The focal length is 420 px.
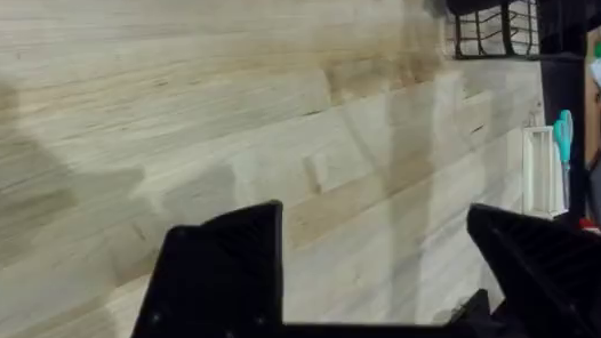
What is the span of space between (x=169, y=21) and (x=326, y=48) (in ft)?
0.630

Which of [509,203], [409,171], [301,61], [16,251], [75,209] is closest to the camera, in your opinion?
[16,251]

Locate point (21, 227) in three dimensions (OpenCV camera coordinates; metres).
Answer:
(-0.190, 0.040, 0.274)

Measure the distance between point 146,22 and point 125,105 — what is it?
0.072 metres

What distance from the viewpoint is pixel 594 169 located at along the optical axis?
175.2 cm

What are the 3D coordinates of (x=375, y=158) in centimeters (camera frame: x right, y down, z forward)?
(9.7, -1.4, 54.4)

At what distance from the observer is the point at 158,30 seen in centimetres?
34.3

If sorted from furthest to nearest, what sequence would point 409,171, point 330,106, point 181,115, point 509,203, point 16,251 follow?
1. point 509,203
2. point 409,171
3. point 330,106
4. point 181,115
5. point 16,251

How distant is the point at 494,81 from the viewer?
0.791 meters

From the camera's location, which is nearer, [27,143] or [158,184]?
[27,143]

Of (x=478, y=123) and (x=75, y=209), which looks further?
(x=478, y=123)

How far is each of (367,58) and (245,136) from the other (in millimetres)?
218

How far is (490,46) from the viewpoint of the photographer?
77.6cm

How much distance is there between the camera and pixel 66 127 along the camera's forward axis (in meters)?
0.295

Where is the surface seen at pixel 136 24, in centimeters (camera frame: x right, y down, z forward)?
(-13.1, -11.6, 33.1)

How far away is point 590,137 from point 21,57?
202.1cm

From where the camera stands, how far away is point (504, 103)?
821 millimetres

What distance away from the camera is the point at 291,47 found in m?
0.445

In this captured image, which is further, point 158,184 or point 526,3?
point 526,3

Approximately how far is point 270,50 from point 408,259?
13.98 inches

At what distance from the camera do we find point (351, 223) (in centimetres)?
51.1

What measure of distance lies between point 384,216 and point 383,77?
18.4 cm

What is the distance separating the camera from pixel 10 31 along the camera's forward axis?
0.892 ft
